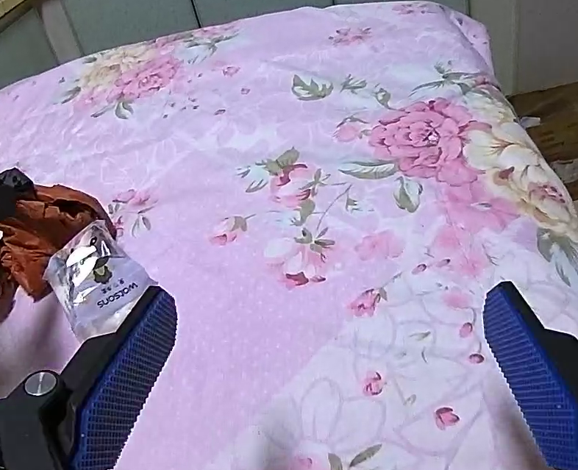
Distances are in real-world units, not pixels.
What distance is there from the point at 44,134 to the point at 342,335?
1.199ft

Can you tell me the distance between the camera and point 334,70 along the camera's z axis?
0.353 meters

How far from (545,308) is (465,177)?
92 mm

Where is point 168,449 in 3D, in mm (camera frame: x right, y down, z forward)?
(-53, 93, 174)

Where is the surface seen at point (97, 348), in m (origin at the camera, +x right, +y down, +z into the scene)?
(-0.043, 0.026, 0.093)

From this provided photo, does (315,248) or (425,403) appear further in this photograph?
(315,248)

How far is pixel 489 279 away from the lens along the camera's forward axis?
0.617ft

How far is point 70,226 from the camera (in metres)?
0.247

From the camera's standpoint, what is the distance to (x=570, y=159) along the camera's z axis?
0.929m

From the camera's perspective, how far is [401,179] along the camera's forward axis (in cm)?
24.3

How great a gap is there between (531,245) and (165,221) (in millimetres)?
207

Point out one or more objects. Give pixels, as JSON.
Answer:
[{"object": "clear crinkled plastic packet", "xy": [97, 280]}]

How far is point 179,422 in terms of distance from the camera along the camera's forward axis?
0.182m

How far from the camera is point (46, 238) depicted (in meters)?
0.251

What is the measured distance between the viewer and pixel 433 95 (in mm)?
297

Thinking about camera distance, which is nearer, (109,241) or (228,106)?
(109,241)

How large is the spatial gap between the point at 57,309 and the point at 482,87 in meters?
0.324
